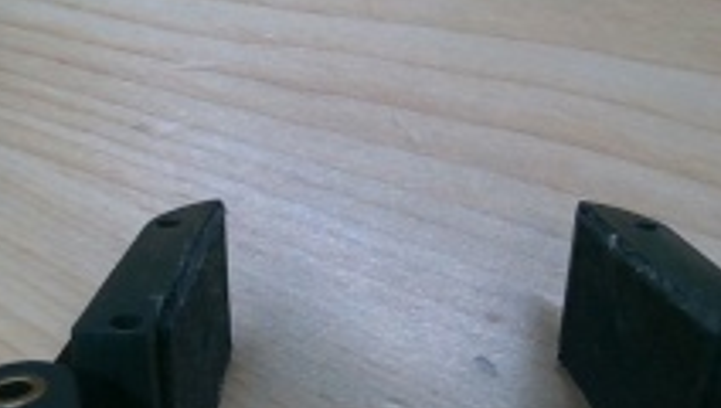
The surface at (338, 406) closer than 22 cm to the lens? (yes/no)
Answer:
yes
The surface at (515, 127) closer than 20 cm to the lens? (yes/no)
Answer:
yes
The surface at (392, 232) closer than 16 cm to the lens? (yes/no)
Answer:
yes
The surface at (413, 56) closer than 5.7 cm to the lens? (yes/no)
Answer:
no
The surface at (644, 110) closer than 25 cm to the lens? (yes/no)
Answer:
yes
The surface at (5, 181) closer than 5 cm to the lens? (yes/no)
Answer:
no
